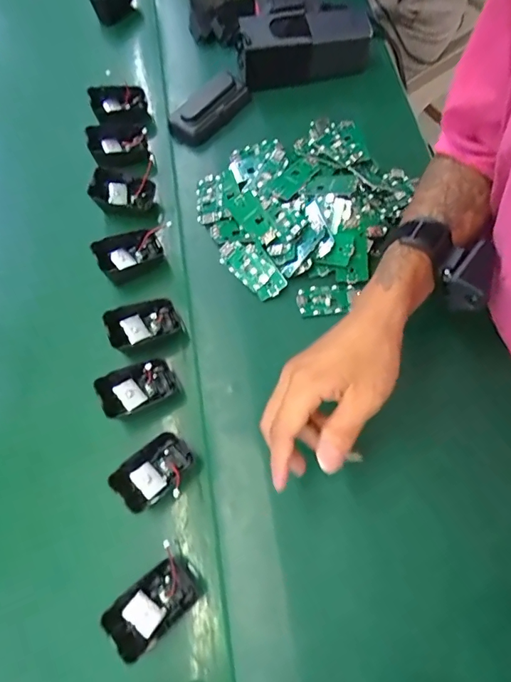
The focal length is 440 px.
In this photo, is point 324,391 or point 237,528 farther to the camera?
point 237,528

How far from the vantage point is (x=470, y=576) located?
368 millimetres

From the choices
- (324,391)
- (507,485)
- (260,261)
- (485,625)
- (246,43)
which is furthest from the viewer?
(246,43)

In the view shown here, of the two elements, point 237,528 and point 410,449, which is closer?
point 237,528

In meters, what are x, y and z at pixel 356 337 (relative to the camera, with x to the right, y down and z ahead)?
(0.073, -0.002, 0.316)

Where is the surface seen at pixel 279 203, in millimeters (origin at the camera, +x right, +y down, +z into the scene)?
(26, -148, 477)

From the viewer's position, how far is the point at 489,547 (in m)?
0.374

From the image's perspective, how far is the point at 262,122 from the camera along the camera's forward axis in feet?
1.890

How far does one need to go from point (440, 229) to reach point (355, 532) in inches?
10.90

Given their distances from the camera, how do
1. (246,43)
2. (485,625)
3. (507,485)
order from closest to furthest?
(485,625), (507,485), (246,43)

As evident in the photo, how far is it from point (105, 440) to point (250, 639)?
1.796 ft

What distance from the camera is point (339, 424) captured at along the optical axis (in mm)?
312

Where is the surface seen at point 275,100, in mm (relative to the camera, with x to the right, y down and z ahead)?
(26, -314, 577)

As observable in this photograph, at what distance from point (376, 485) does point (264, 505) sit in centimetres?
11.4

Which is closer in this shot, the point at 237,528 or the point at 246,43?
the point at 237,528

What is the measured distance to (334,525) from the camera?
0.404 meters

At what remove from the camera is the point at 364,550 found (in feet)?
1.294

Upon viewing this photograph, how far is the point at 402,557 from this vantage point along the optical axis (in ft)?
1.271

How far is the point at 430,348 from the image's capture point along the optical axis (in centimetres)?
41.9

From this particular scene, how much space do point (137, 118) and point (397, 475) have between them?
0.509 m

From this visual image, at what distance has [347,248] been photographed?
1.439 ft

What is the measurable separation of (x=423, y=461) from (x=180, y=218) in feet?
1.166

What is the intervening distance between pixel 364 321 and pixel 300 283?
141 mm
